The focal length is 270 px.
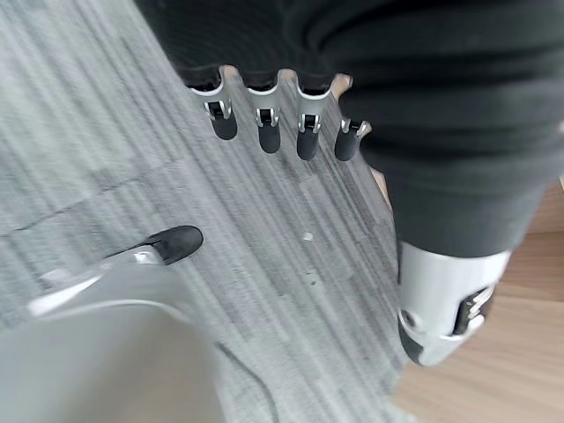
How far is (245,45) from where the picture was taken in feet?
0.207

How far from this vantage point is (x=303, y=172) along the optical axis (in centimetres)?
70.7

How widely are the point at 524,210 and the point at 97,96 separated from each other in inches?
24.86

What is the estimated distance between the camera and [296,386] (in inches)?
25.43

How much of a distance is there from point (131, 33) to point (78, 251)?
419mm

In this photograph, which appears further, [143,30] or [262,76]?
[143,30]

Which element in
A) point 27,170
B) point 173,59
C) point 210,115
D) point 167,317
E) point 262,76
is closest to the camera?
point 173,59

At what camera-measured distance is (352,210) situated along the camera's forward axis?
784 mm

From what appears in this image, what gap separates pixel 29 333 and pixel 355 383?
751 mm

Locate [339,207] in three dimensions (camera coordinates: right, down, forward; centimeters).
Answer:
(14.2, -4.9, 75.9)

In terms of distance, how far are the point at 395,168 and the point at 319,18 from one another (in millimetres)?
30

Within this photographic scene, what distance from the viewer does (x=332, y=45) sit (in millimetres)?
52

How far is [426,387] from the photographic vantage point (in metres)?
0.707

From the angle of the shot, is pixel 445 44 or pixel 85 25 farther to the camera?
pixel 85 25

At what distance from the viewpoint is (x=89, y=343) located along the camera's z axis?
160 mm

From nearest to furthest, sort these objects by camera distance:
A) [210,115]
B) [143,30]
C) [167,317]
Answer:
[210,115], [167,317], [143,30]

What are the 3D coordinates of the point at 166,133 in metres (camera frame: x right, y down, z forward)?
(-0.242, -0.182, 0.548)

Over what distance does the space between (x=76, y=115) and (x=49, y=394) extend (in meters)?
0.507

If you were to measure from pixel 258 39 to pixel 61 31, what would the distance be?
638mm

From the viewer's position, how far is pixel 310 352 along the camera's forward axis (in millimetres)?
673

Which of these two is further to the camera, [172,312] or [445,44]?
[172,312]

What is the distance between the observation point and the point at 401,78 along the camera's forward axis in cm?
4.6

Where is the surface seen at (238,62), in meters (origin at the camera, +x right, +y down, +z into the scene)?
(-0.013, -0.041, 0.070)
